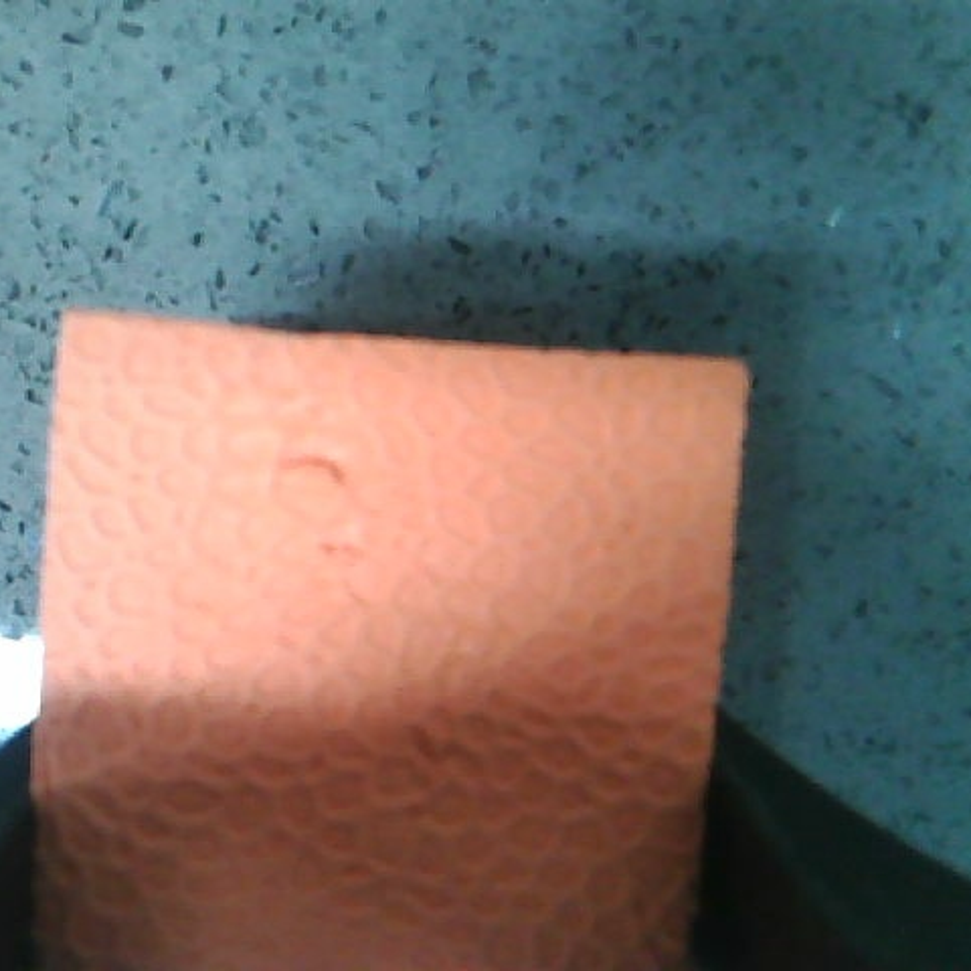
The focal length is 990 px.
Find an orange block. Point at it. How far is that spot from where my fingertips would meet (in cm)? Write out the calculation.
Where the fingertips would meet: pixel (389, 735), depth ≈ 11.7 cm
Orange block: pixel (385, 595), depth ≈ 8.3 cm
Ahead = object depth - fingertip depth = 8.3 - 11.7 = -3.4 cm
Right of the fingertips ≈ -0.1 cm
Down from the fingertips ≈ -2.1 cm
Straight-line distance = √(ahead² + right² + down²) = √((-3.4)² + (-0.1)² + (-2.1)²) = 4.0 cm
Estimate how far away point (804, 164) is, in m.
0.148
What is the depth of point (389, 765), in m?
0.083
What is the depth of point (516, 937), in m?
0.083
